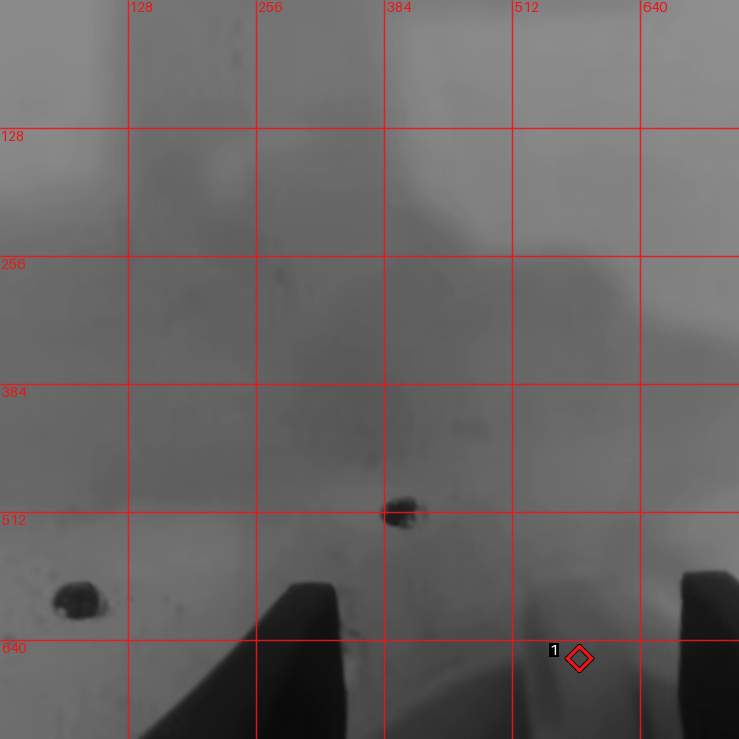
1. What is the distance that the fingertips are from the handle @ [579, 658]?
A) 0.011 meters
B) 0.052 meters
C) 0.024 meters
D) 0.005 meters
B
